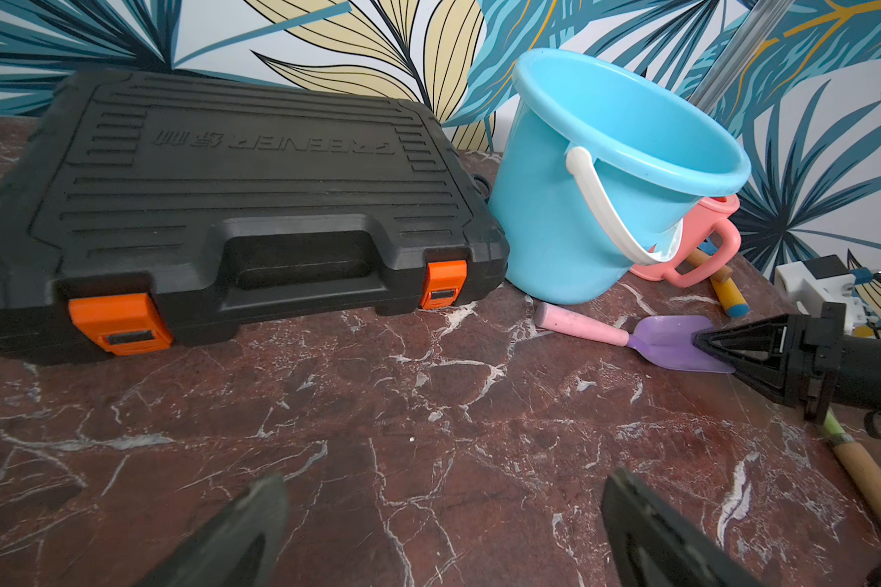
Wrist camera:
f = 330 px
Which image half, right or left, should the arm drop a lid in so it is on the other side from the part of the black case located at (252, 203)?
right

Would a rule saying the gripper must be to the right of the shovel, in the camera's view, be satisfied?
no

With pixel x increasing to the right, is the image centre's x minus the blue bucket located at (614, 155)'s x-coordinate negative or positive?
negative

